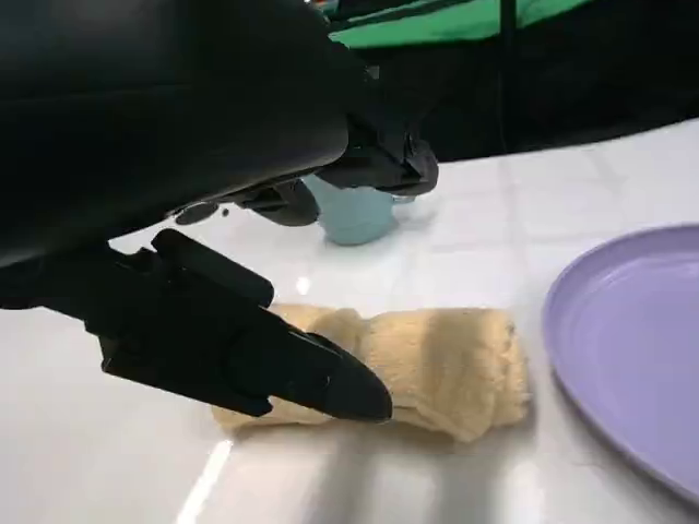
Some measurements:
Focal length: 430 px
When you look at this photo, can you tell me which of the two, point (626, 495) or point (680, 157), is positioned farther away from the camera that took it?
The more distant is point (680, 157).
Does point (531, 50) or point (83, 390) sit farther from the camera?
point (531, 50)
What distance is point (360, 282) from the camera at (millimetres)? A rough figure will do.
Roughly 359 millimeters.
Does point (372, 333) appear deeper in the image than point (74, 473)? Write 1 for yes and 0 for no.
0
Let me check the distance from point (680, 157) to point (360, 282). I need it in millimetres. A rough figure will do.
317 millimeters
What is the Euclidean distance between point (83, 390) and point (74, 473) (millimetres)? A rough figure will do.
They're about 83 millimeters apart.
